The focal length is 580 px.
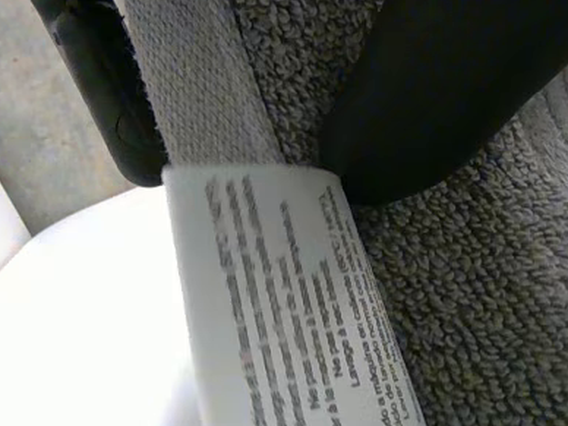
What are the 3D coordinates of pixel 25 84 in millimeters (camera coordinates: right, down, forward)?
(-240, -121, 538)

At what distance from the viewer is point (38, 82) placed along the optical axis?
1.764 feet

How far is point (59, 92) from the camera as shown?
542 millimetres

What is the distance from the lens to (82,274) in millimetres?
384

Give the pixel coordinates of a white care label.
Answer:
(299, 340)

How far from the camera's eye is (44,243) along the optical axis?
51.4 centimetres

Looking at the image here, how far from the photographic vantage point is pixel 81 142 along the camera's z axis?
0.56 metres

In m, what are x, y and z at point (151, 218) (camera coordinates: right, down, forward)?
(-0.099, 0.004, 0.438)

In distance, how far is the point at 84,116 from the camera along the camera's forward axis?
1.807ft

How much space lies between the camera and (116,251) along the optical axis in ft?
1.31

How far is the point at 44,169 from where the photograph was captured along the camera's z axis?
0.56 m
